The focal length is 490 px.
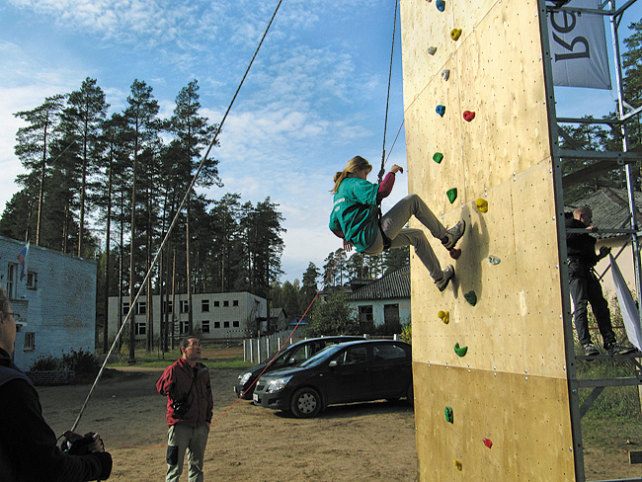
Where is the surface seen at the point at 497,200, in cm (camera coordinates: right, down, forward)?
(146, -34, 403)

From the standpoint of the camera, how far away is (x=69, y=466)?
82.0 inches

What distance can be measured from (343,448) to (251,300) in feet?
186

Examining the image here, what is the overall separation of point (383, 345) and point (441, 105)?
7999mm

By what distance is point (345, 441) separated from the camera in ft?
28.3

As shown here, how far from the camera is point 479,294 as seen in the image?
4.32 m

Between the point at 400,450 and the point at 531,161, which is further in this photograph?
the point at 400,450

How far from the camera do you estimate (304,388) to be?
1105 centimetres

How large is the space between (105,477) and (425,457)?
4.03 meters

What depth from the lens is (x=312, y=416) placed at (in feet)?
36.2

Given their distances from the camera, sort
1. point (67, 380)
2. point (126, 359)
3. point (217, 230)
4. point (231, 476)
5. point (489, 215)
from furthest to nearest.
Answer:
point (217, 230) > point (126, 359) > point (67, 380) > point (231, 476) > point (489, 215)

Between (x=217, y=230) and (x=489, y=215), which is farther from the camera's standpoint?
(x=217, y=230)

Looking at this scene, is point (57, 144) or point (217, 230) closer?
point (57, 144)

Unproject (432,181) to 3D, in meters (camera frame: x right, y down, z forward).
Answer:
(1.24, -0.67, 5.45)

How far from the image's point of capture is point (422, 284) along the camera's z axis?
5.71 m

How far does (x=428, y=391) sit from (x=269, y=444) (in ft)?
14.3

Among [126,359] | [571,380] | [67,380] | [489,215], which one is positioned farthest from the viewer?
[126,359]

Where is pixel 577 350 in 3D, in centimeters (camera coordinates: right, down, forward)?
(589, 251, 1119)

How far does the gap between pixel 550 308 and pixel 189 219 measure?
3509 centimetres

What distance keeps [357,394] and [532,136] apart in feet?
29.6

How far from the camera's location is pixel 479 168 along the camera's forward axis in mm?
4363

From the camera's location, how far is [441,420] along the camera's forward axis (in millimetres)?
5031

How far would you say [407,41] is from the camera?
6.21 meters
